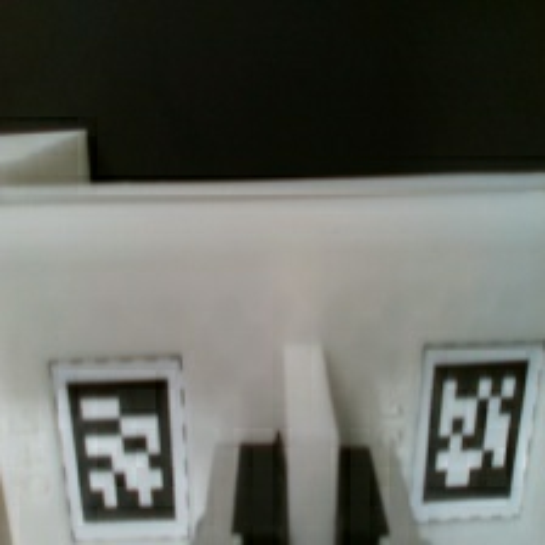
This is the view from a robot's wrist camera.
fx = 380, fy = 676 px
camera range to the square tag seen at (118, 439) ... 11.0 cm.
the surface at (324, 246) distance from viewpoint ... 10.1 cm.
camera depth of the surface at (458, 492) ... 11.8 cm.
